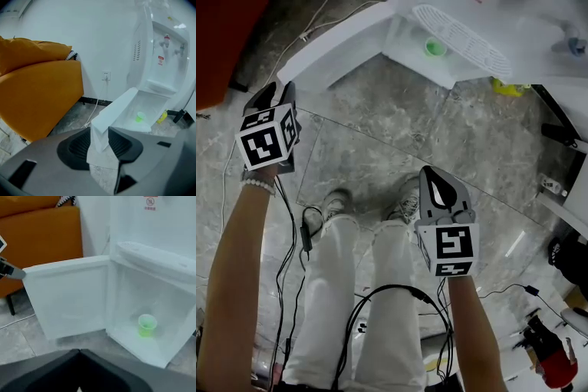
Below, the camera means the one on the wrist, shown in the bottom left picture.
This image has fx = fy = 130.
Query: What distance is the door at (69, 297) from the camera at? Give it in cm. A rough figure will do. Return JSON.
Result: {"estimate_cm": 42}
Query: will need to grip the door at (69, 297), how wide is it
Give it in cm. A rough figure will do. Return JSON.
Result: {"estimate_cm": 25}
